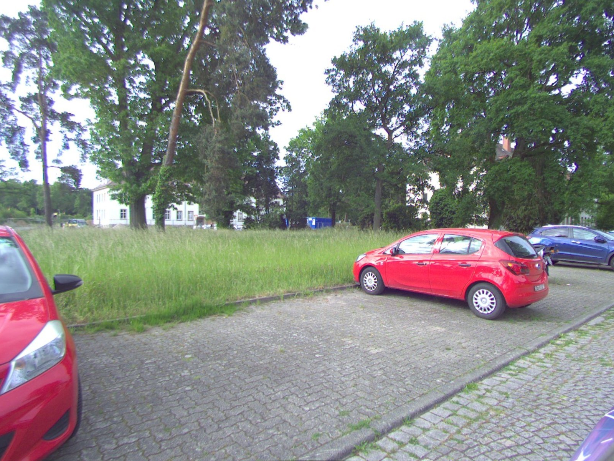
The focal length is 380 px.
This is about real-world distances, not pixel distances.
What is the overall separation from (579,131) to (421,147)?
1458cm

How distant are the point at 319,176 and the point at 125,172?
32.8 meters

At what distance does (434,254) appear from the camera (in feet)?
23.6

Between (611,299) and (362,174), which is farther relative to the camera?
(362,174)

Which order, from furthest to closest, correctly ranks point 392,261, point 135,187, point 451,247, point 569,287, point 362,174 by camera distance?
point 362,174
point 135,187
point 569,287
point 392,261
point 451,247

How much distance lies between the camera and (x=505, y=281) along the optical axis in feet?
20.4

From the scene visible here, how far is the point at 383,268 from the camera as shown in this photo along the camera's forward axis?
318 inches

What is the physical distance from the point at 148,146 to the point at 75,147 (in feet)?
49.5

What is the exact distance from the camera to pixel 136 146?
82.8 feet

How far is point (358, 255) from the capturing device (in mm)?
9187

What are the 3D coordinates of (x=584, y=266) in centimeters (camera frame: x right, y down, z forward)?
(1037, 131, 1412)

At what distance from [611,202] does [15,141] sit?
3095 inches

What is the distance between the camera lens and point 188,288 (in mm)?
6839

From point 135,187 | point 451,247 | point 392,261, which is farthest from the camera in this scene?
point 135,187

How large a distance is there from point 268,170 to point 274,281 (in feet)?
154

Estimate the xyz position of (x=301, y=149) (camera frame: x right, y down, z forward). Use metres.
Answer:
(-0.67, -10.65, 52.06)

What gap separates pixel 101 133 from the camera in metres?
27.7

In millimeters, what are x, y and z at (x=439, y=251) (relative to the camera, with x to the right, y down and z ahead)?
(2520, 382, 7195)

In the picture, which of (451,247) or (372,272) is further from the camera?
(372,272)

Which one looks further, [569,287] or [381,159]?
[381,159]

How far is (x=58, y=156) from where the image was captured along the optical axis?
38594 mm

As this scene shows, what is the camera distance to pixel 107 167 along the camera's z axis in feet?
88.6

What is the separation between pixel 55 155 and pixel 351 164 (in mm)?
29829
